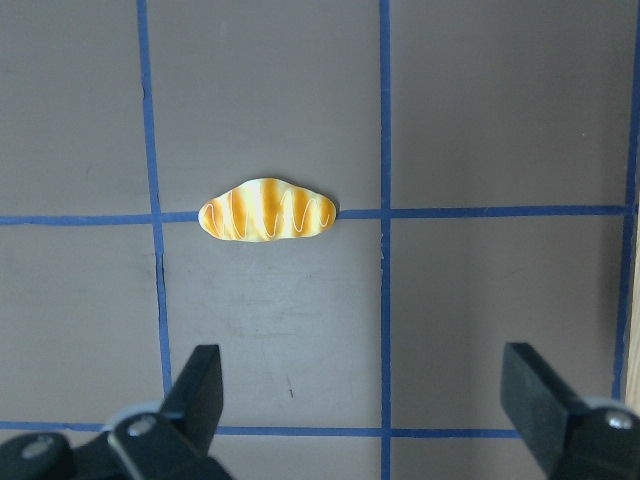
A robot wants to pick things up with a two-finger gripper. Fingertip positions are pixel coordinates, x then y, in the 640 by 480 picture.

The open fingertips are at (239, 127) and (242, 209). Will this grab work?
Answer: No

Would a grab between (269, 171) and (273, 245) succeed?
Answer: Yes

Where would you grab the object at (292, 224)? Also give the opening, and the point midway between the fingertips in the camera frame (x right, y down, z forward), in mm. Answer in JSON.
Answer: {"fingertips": [[268, 168], [270, 248]], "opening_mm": 82, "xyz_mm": [-60, -30, 476]}

